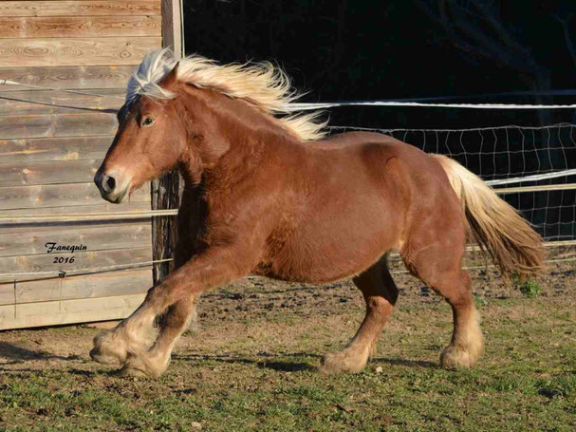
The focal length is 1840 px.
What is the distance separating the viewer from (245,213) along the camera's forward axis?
10.7 metres

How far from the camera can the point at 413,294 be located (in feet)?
61.7

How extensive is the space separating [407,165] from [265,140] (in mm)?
1389

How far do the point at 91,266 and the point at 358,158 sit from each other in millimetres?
4395

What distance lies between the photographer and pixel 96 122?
50.6 ft

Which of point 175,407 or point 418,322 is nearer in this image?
point 175,407

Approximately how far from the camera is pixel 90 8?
50.2 ft

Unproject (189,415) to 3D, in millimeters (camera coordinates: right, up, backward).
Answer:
(-526, -1063, -9833)

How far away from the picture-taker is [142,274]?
16118 millimetres

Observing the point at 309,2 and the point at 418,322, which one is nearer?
the point at 418,322

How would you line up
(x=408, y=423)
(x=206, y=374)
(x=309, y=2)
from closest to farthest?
(x=408, y=423), (x=206, y=374), (x=309, y=2)

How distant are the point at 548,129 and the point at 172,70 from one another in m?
16.0

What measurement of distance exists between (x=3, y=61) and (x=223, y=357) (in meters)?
3.31

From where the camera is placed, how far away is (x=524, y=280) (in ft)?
46.0

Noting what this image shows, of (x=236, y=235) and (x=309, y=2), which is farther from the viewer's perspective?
(x=309, y=2)

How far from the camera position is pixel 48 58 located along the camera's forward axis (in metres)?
15.1

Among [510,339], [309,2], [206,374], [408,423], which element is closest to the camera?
[408,423]

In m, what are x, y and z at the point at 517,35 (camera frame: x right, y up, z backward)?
(3.60, 2.83, -28.93)

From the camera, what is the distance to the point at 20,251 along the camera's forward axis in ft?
49.6

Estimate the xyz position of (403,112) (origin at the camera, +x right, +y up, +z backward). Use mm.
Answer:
(1860, 1662, -29637)

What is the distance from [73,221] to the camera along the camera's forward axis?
15.4 m

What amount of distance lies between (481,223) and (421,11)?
16.4m

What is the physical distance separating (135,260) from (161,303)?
5.53 meters
